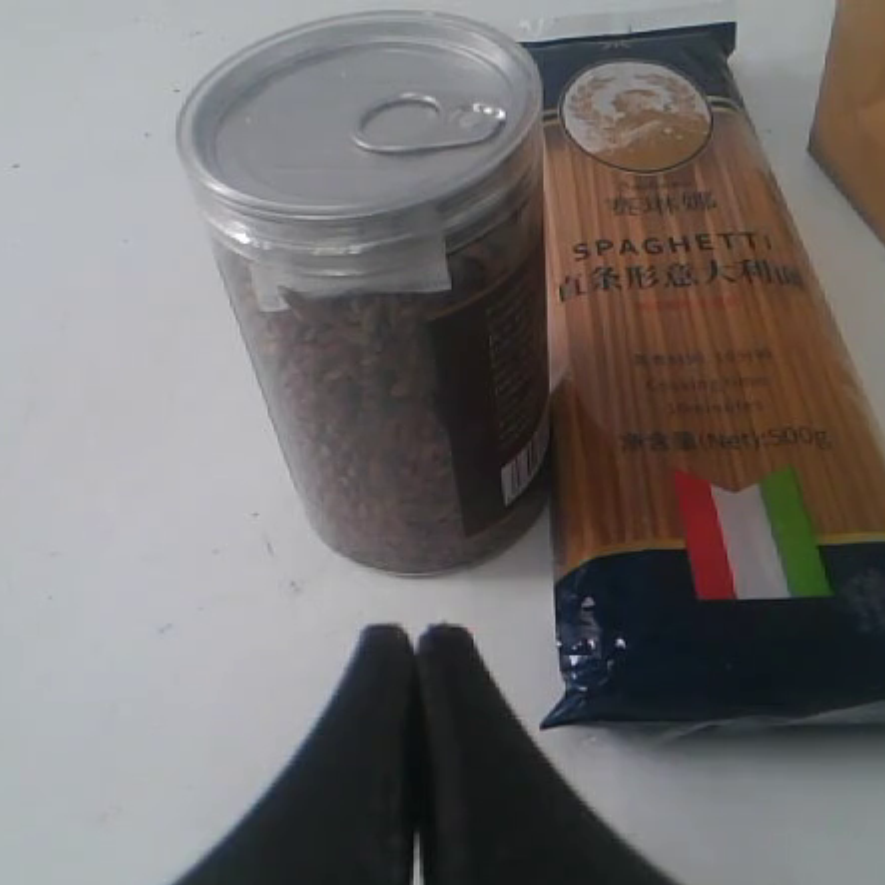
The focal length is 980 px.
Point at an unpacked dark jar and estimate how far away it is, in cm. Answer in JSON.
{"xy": [372, 300], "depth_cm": 19.0}
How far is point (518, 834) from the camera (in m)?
0.074
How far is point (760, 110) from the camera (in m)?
0.391
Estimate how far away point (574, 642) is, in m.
0.223
